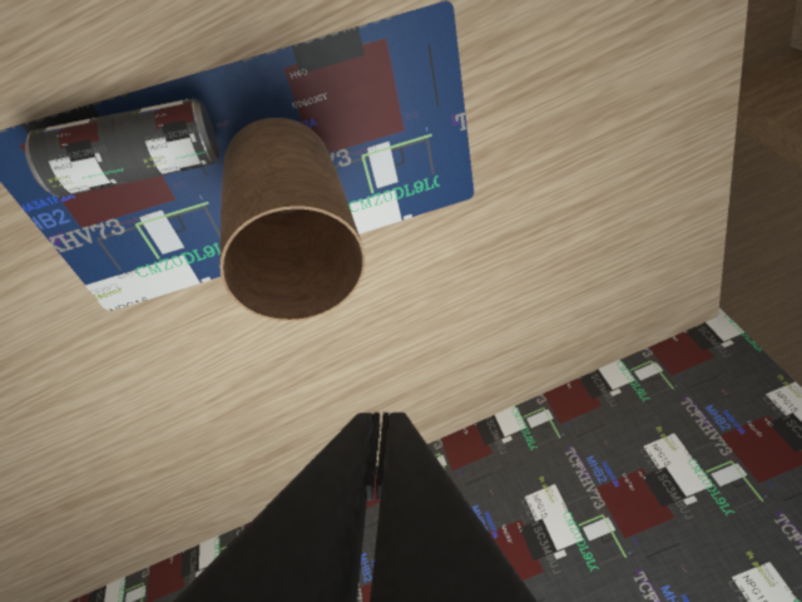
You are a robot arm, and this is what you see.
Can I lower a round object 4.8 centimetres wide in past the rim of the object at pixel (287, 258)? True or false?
True.
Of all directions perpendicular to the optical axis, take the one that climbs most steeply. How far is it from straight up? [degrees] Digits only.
46
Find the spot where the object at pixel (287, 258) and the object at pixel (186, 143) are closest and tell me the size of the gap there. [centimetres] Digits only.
0.7
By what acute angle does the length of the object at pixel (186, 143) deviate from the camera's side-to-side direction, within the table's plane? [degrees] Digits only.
6
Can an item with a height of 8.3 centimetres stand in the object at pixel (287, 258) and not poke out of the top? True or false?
True.
